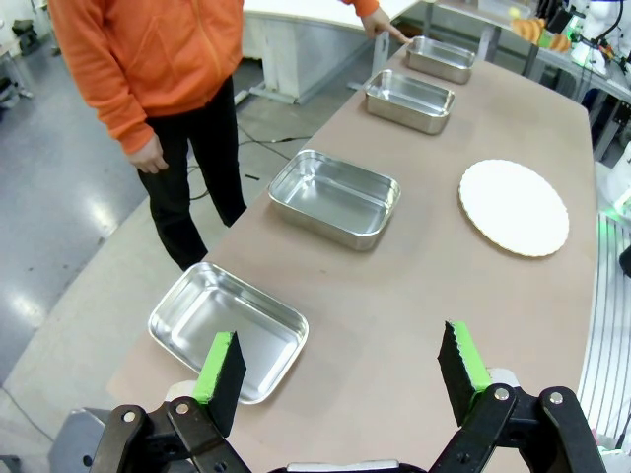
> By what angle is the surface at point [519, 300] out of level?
~0°
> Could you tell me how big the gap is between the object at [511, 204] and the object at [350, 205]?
~4.7 in
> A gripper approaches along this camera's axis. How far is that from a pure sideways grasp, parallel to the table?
~54°
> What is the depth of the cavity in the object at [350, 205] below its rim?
~1.8 in
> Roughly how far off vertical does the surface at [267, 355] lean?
~88°
